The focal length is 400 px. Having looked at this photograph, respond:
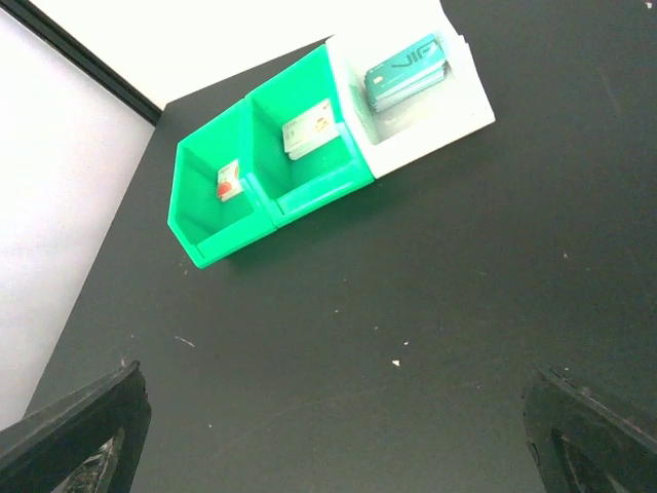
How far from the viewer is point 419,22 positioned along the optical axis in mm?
449

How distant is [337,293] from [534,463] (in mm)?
211

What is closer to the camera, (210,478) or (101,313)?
(210,478)

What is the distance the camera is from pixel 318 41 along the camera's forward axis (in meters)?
0.628

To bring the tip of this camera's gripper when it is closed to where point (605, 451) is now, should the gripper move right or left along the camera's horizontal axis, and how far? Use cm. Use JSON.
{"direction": "right", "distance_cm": 4.5}

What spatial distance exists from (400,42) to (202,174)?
306mm

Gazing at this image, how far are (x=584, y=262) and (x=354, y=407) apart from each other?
0.693 feet

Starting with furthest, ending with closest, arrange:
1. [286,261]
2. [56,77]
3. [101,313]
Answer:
[56,77] → [101,313] → [286,261]

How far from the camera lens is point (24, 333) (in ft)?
2.201

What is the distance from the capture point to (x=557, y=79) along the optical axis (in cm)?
37.1

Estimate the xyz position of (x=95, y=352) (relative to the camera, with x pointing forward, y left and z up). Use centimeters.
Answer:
(58.1, 33.3, -15.3)

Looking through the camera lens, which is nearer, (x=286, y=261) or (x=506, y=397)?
(x=506, y=397)

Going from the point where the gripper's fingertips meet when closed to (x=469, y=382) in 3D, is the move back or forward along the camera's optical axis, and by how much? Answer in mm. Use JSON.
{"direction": "forward", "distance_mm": 203}

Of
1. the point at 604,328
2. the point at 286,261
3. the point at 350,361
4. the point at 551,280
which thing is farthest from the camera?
the point at 286,261

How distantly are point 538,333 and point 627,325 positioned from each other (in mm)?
54

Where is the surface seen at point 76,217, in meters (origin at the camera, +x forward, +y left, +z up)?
(0.750, 0.467, 0.058)

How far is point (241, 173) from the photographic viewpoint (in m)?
0.434

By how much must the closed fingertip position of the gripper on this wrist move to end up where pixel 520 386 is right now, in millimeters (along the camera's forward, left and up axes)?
(183, -135, -64)

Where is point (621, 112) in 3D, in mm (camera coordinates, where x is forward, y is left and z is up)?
(326, -244, 111)

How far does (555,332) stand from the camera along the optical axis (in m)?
0.282

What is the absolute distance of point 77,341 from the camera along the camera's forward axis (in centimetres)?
62.5

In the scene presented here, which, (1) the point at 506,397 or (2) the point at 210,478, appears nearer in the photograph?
(1) the point at 506,397

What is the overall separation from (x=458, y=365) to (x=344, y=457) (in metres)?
0.119

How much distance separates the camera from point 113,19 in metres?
0.681

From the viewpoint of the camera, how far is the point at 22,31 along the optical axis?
0.692 m

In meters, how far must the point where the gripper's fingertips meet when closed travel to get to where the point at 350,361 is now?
0.272

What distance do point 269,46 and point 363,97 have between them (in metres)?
0.286
